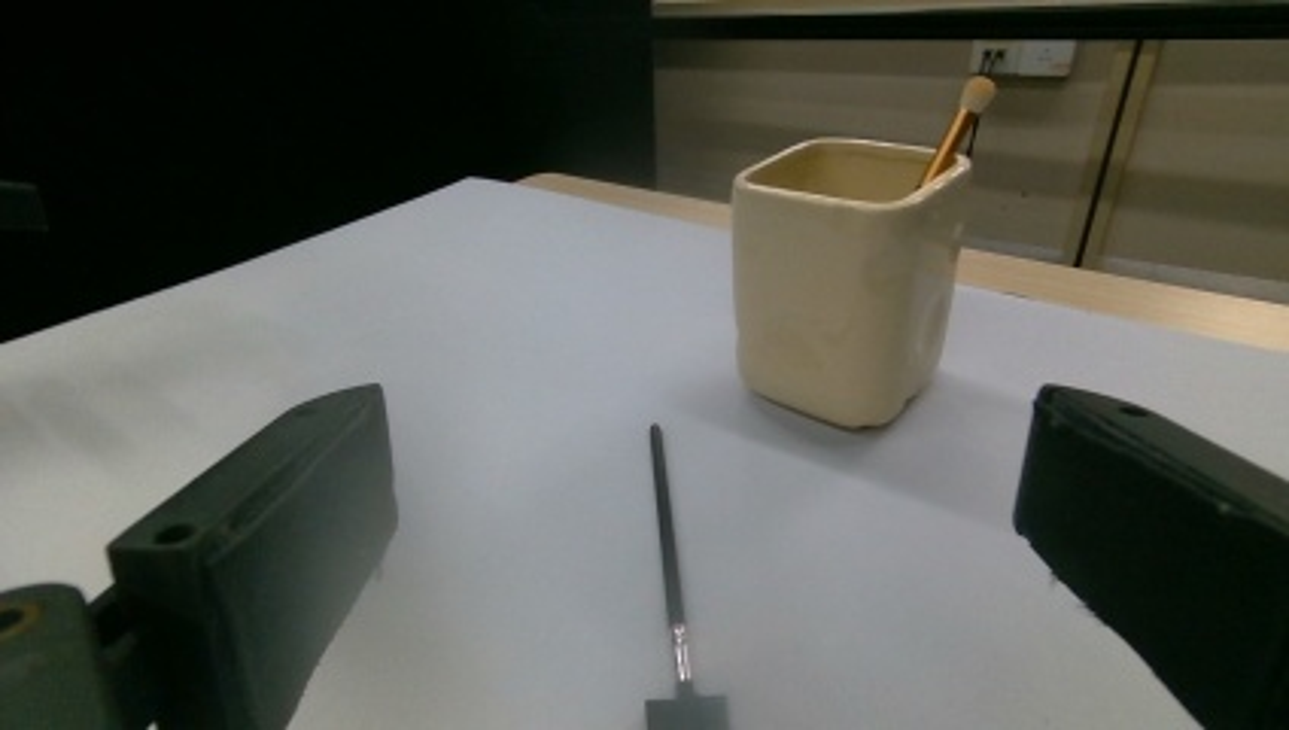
Question: Robot gripper fingers open to 200 millimeters: is the cream square cup narrow enough to fit between them? Return JSON.
Answer: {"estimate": true}

Question: the move from the cream square cup at (846, 235) to the slim wooden-handled brush at (977, 92) in camera left/right, up/down, forward/back? Use mm. Positive means right and up and forward. Return JSON.
Answer: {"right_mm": 60, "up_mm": 63, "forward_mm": 20}

